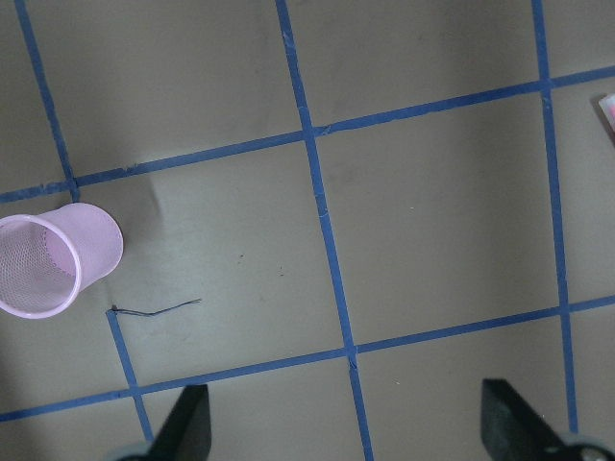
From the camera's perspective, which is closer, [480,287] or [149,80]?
[149,80]

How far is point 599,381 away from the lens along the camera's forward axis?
1.659 ft

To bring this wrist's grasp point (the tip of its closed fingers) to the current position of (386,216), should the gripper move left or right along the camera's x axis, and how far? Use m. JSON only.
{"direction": "right", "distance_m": 0.069}

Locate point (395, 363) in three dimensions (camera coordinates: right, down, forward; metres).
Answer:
(0.096, 0.148, 0.499)

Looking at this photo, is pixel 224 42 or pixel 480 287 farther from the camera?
pixel 480 287

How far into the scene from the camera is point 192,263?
0.47 m

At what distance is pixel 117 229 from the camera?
0.46m

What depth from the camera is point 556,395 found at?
509 mm

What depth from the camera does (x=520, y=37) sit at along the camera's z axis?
430mm

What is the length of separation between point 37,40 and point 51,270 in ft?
0.73

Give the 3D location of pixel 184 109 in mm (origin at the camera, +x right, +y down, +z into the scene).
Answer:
(-123, -119, 441)

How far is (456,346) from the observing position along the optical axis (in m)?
0.49

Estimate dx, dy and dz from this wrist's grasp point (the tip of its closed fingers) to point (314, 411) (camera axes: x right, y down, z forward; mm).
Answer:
(-6, 149, 350)

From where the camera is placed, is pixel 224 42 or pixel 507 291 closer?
pixel 224 42

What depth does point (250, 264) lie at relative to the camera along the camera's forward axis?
474mm

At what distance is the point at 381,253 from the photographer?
473mm

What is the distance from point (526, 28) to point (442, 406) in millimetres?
408

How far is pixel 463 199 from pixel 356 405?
26.0 cm

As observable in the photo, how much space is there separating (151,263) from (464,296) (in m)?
0.34

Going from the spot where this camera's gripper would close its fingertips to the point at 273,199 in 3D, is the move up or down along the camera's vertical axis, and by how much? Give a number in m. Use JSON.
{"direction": "up", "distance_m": 0.090}

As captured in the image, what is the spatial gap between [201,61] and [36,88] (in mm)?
165

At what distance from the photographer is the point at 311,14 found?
1.391ft

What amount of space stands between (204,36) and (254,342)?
31.8cm

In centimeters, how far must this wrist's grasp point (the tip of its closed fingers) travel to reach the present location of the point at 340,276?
31.8

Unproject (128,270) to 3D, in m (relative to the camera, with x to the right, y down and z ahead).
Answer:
(-0.192, 0.042, 0.474)
